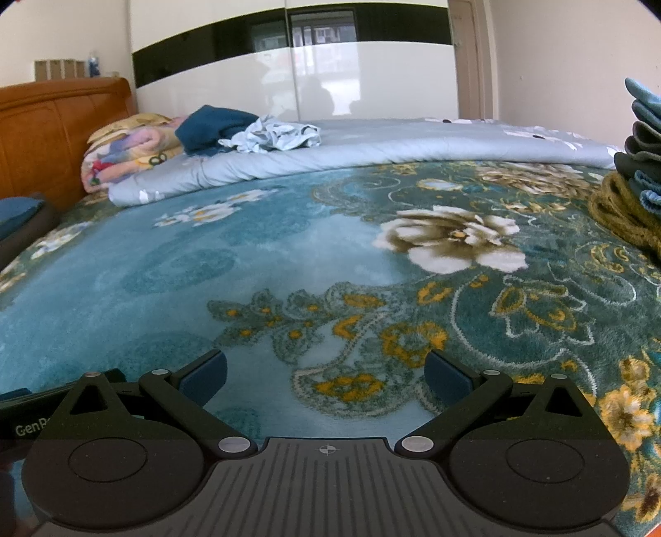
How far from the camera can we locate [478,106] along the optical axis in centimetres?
285.7

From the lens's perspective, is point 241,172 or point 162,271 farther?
point 241,172

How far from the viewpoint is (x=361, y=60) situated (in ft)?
4.888

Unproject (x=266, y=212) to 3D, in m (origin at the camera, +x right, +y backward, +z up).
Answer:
(-0.083, -0.410, 0.097)

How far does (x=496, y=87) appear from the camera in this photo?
252.6cm

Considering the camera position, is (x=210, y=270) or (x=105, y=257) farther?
(x=105, y=257)

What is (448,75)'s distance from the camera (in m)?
1.516

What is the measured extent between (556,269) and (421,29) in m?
1.975

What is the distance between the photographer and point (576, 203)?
0.331 meters

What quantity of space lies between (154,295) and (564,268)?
1.170 feet

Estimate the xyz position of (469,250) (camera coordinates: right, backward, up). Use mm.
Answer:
(123, -246, 28)

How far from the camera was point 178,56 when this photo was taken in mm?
1389

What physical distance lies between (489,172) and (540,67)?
2660 mm

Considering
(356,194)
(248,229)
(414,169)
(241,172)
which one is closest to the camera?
(248,229)

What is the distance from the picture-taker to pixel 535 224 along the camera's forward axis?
10.93 inches

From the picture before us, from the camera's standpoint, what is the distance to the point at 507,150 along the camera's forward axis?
0.572 m

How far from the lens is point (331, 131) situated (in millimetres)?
877

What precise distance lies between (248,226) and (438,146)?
1.456 feet

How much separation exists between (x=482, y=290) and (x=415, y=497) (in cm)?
18.4

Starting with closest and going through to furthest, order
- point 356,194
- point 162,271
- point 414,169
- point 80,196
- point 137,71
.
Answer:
1. point 162,271
2. point 356,194
3. point 414,169
4. point 80,196
5. point 137,71

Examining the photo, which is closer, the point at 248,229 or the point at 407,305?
the point at 407,305

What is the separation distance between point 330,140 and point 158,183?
0.413m

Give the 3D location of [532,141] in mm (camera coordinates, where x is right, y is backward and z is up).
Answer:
(509, -583, 352)
